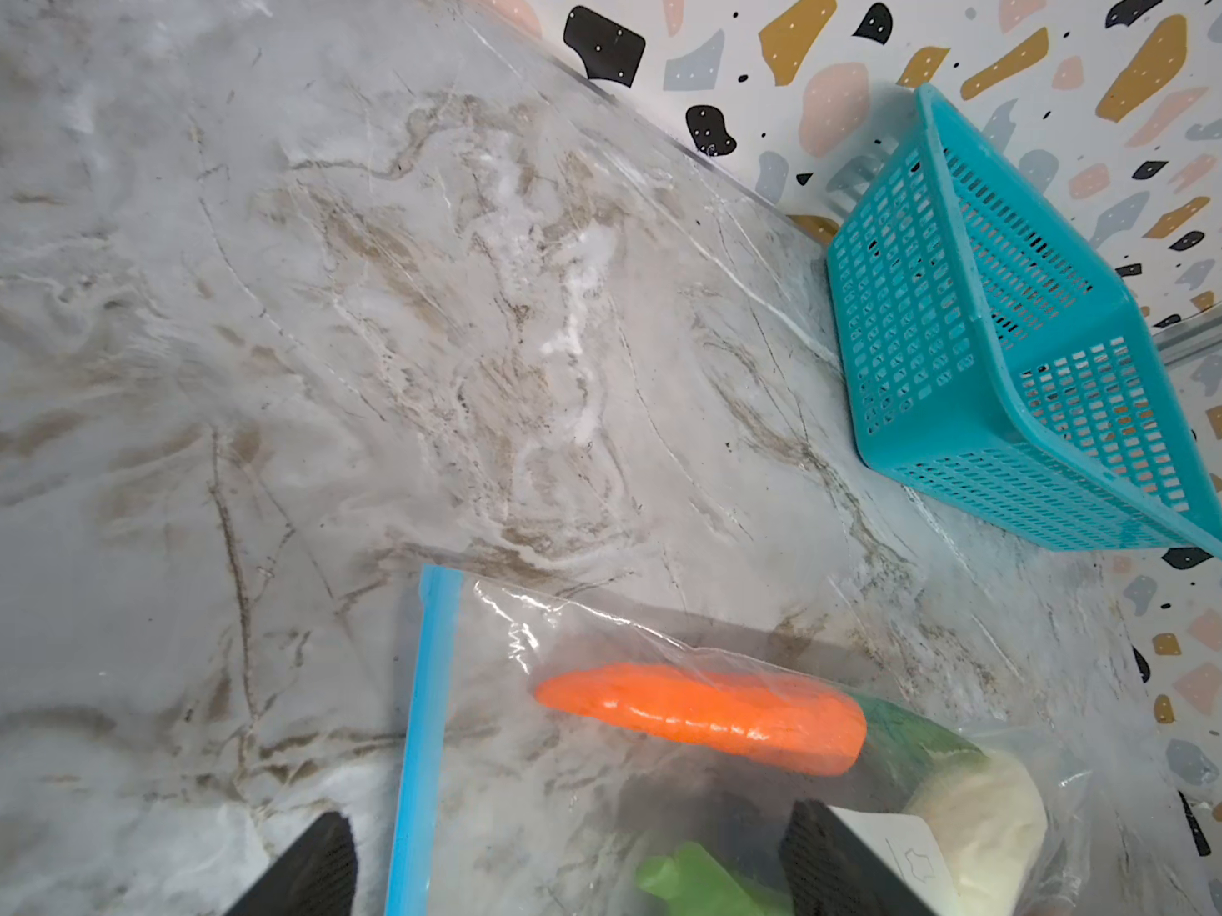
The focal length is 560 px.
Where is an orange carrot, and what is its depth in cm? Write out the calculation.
Pixel: (782, 720)
Edge pixels: (587, 670), (863, 740)
Span in pixels = √((863 - 587)² + (740 - 670)²) = 285 px
Actual span ≈ 12.2 cm
Depth = focal length × actual span / span in pixels = 560 × 12.2 / 285 = 24.0 cm
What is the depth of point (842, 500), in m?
0.37
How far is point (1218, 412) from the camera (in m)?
0.58
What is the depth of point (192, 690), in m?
0.17
